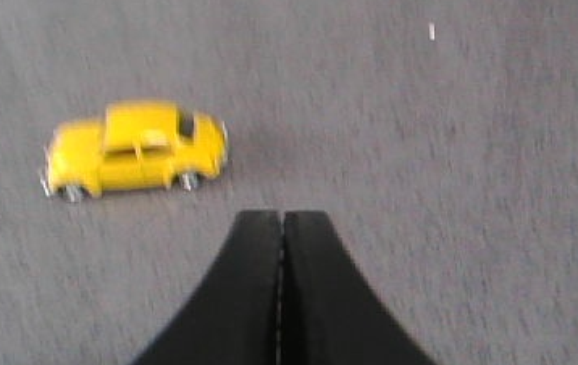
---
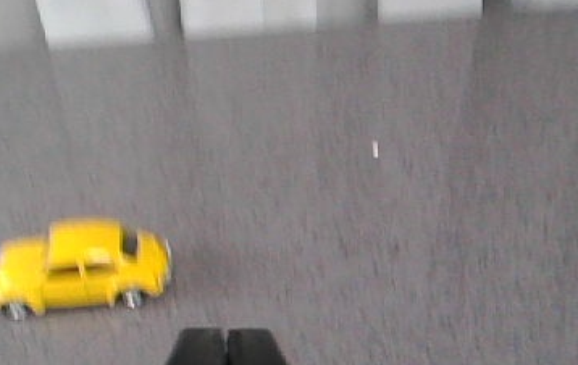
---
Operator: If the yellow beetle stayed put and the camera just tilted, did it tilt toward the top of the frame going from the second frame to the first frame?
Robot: No.
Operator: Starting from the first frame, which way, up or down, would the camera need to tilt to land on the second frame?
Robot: Up.
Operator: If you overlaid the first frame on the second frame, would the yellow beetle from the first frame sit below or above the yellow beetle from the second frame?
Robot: Above.
